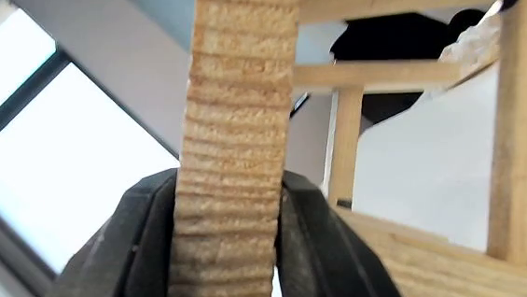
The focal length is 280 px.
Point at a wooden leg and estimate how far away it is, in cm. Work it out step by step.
Position in the image: (513, 206)
Edges: (512, 7), (512, 262)
Span in pixels = 262 - 7 = 255 px
Physical span ≈ 9.4 cm
Distance from the camera = focal length * physical span / span in pixels = 280 * 9.4 / 255 = 10.3 cm
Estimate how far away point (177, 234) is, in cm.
7.6
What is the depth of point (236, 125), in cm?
7.9
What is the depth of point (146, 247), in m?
0.063
